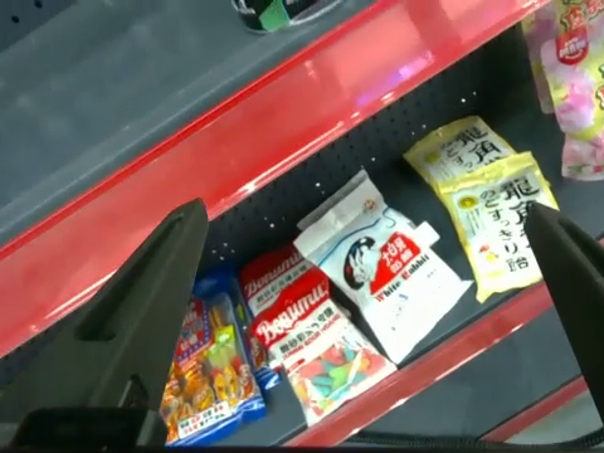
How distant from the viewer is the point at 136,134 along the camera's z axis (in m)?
0.191

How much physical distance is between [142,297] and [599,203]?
0.565m

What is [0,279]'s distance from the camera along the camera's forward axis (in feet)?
0.639

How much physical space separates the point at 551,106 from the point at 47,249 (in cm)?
62.6

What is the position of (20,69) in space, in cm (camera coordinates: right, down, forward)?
(-22.9, -12.8, 36.6)

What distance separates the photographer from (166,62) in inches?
8.86

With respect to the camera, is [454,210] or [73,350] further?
[454,210]

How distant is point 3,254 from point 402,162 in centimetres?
54.4

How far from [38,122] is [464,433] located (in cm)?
79.1

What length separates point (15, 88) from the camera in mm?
335

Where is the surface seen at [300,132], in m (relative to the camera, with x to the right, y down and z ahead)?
(0.000, -0.041, 0.187)

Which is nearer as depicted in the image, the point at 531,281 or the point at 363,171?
the point at 531,281

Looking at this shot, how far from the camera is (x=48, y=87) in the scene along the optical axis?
11.67 inches

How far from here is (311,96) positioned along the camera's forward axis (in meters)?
0.183

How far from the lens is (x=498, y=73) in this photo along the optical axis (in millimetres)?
605

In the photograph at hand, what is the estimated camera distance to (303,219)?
2.085 ft

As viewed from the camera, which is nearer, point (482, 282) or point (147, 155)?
point (147, 155)

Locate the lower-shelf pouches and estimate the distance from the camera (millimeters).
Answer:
(383, 271), 516 millimeters
